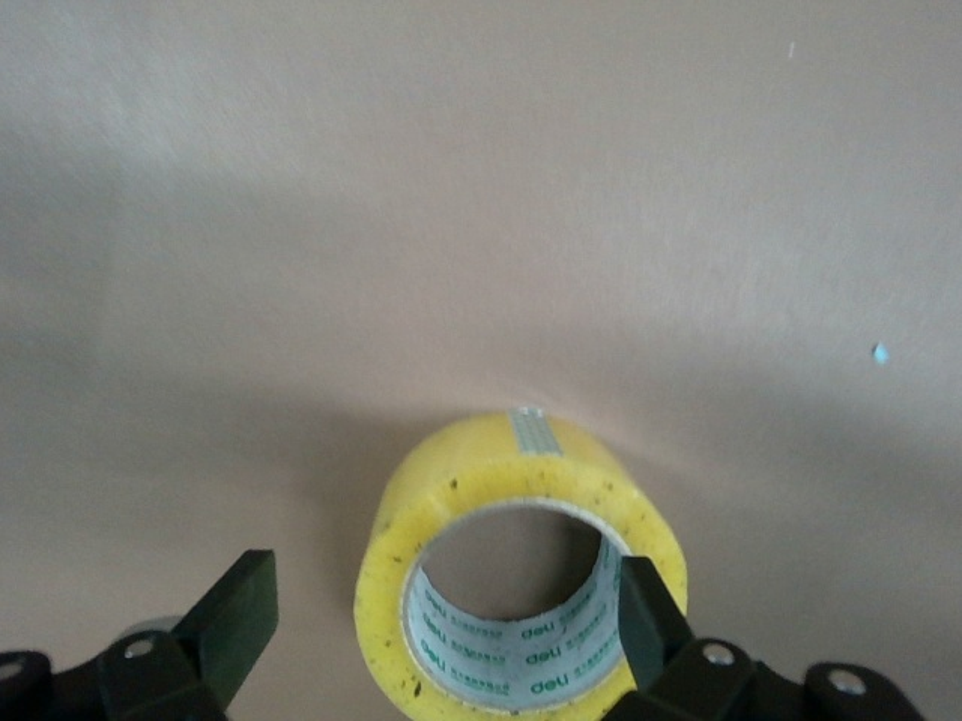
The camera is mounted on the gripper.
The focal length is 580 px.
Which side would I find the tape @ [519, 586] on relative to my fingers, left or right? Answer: Right
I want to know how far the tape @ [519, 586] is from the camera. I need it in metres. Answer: 0.235 m
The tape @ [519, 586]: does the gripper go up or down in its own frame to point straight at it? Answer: Down
